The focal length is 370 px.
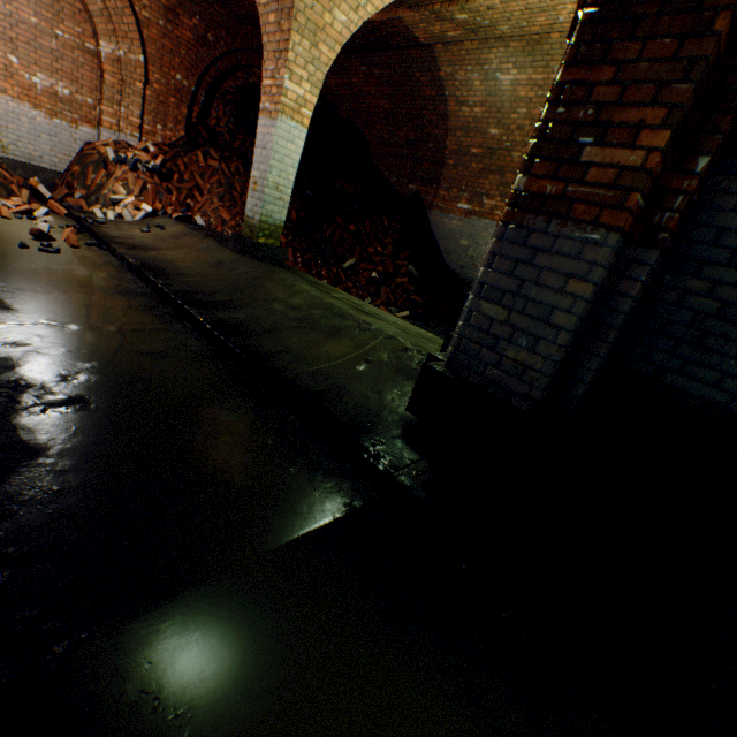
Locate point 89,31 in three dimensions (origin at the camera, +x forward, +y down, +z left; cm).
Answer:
(706, -646, 535)

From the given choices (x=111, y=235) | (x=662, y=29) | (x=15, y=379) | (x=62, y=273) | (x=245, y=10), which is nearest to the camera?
(x=662, y=29)

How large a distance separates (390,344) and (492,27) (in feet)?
19.1

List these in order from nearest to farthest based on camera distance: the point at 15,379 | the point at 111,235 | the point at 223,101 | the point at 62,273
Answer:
the point at 15,379, the point at 62,273, the point at 111,235, the point at 223,101

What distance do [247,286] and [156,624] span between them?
3906 millimetres

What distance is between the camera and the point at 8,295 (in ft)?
9.68

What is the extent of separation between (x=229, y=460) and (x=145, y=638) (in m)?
0.90

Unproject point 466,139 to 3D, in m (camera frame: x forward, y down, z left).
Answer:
(8.00, -4.96, -2.14)

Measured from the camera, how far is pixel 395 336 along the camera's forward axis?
3521mm

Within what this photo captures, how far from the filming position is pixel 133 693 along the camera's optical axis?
979mm

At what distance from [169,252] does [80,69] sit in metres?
5.28

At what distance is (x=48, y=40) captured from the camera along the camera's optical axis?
6770 millimetres

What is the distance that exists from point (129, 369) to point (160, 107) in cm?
847

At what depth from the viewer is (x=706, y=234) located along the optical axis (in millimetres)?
2160

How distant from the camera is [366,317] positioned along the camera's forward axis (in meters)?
3.96

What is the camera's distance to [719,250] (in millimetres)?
2125

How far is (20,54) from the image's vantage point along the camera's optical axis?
661 cm

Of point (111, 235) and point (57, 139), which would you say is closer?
point (111, 235)

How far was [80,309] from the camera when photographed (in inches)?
123

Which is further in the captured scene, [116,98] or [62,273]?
[116,98]

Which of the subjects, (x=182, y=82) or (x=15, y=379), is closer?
(x=15, y=379)

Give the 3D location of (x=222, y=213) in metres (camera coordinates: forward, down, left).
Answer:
(7.47, -3.14, 2.95)

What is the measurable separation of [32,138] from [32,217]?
3.09 meters
